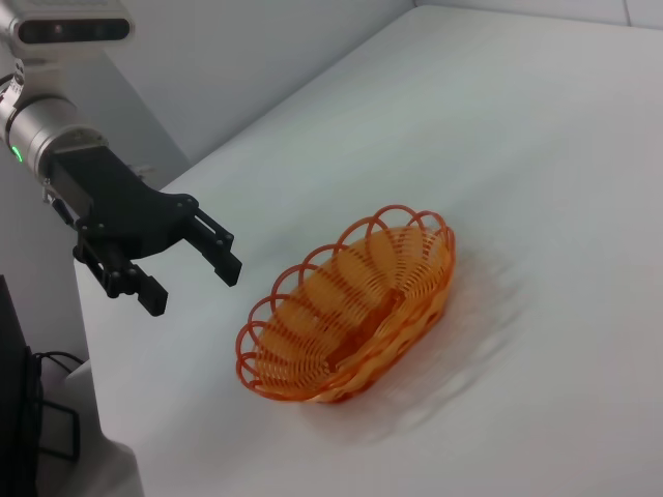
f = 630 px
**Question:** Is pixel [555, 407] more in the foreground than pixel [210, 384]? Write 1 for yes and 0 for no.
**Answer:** 1

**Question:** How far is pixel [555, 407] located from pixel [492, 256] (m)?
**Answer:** Around 0.134 m, point to point.

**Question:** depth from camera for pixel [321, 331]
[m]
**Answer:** 0.452 m.

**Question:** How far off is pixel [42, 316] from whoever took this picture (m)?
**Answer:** The camera is 1.243 m from pixel [42, 316].

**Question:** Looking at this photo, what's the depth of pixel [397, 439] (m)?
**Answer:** Close to 0.368 m.

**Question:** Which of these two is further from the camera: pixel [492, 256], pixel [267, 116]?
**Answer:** Pixel [267, 116].

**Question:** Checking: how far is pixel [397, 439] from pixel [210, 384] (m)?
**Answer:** Just about 0.185 m.

